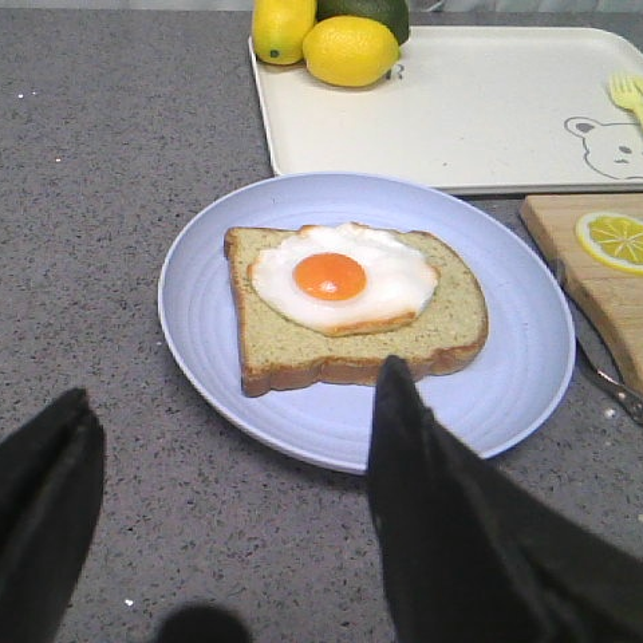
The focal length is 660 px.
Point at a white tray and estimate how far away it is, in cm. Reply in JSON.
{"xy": [485, 110], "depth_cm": 57.2}
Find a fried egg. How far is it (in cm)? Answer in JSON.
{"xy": [343, 280], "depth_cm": 36.3}
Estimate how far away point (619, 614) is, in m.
0.061
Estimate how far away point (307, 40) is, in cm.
57.1
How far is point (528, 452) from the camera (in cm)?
33.4
